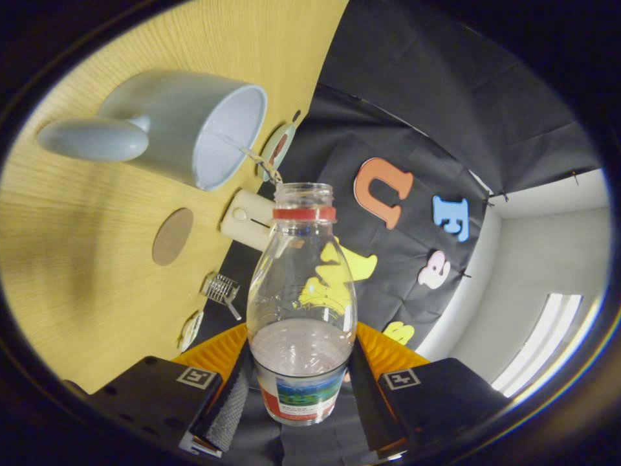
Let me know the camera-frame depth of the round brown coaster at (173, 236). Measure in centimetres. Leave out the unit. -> 27.9
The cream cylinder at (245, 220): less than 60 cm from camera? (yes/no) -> yes
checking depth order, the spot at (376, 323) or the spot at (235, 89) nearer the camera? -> spot at (235, 89)
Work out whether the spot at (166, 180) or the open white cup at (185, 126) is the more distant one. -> spot at (166, 180)
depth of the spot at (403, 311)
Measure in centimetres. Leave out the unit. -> 108.4
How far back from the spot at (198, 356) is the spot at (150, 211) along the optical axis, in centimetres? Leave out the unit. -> 11.9
